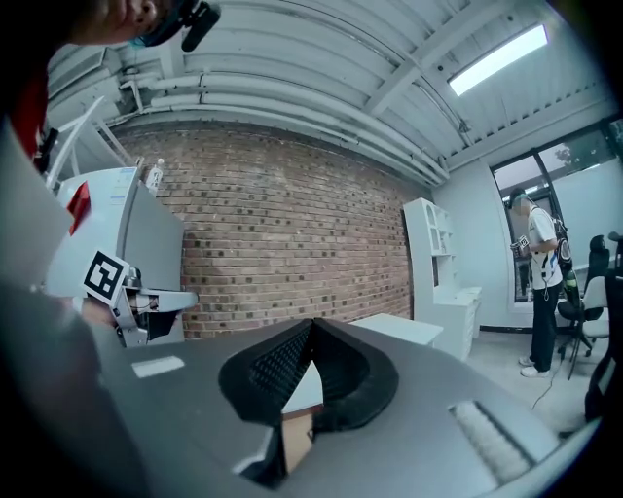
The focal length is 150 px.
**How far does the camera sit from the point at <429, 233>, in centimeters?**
129 centimetres.

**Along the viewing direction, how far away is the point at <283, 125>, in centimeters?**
118 centimetres.

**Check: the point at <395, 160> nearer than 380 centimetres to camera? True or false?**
True.

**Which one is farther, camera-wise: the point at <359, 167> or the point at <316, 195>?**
The point at <359, 167>.

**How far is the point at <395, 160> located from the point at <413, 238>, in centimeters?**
103 centimetres.

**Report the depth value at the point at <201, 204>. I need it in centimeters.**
84 centimetres.

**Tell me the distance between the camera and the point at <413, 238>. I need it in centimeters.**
146 centimetres.

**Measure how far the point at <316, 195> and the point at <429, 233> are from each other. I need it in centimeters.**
122 centimetres.

